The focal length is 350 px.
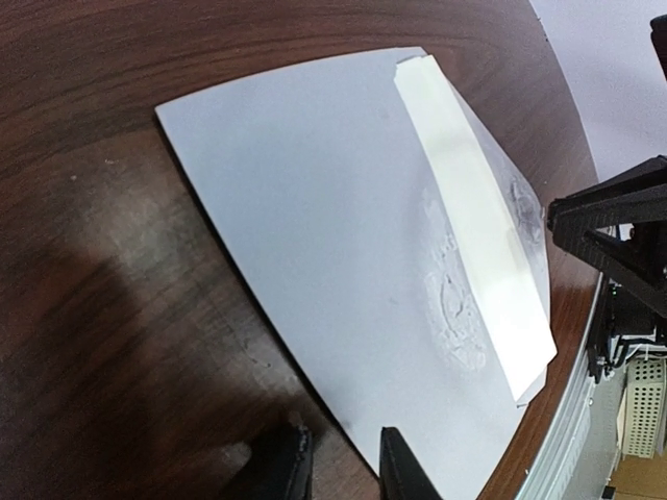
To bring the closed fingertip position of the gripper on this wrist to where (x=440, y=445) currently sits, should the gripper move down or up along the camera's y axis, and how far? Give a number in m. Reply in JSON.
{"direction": "down", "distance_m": 0.028}

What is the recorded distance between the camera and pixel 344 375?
10.6cm

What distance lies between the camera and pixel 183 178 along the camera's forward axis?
83 mm

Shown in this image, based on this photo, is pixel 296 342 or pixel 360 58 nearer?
pixel 296 342

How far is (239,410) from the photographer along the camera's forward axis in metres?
0.087

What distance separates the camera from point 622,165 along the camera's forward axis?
392 millimetres

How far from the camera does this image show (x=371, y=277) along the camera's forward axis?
11.6cm

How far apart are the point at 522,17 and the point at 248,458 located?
0.452 metres

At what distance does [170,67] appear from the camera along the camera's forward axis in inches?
3.15

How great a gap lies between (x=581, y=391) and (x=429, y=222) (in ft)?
0.966

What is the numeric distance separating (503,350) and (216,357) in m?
0.150

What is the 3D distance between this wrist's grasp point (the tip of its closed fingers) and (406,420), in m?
0.039

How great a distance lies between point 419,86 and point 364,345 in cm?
11.6

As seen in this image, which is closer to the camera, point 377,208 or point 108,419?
point 108,419

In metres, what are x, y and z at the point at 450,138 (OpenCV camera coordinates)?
(0.052, -0.058, 0.155)

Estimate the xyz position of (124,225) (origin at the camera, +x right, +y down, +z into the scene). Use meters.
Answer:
(-0.052, -0.008, 0.073)

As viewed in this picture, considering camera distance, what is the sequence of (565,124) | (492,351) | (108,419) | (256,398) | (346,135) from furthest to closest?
1. (565,124)
2. (492,351)
3. (346,135)
4. (256,398)
5. (108,419)

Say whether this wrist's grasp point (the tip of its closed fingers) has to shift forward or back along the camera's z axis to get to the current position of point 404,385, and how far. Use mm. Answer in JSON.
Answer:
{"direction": "forward", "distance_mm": 30}

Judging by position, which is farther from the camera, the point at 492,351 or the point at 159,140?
the point at 492,351

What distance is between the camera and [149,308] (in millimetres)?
75

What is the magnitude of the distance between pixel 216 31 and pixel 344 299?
0.095m

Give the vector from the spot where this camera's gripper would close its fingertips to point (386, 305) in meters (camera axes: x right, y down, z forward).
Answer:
(0.014, -0.038, 0.026)

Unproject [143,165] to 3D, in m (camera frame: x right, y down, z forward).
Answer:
(-0.050, -0.024, 0.076)

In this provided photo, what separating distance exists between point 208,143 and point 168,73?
25 millimetres

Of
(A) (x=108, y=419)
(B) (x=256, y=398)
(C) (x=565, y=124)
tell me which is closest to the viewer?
(A) (x=108, y=419)

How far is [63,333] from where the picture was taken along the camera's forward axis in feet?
0.201

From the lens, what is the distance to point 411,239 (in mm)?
130
